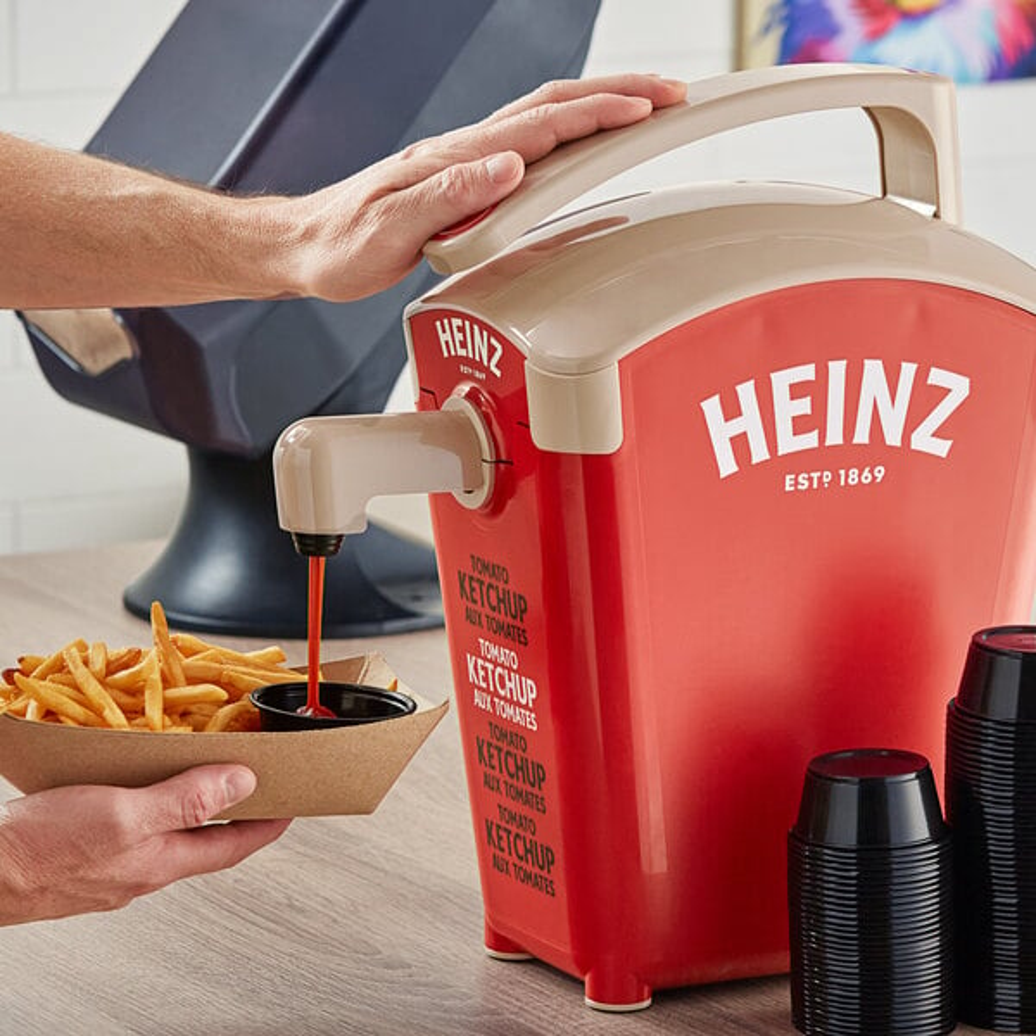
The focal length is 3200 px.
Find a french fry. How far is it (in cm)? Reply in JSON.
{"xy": [242, 656], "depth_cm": 134.8}
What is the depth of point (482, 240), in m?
1.23
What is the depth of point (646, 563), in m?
1.23
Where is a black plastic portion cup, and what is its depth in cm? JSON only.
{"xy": [332, 698], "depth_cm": 129.8}
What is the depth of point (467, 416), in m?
1.26
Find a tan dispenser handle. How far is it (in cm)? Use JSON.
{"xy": [736, 106], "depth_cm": 125.5}
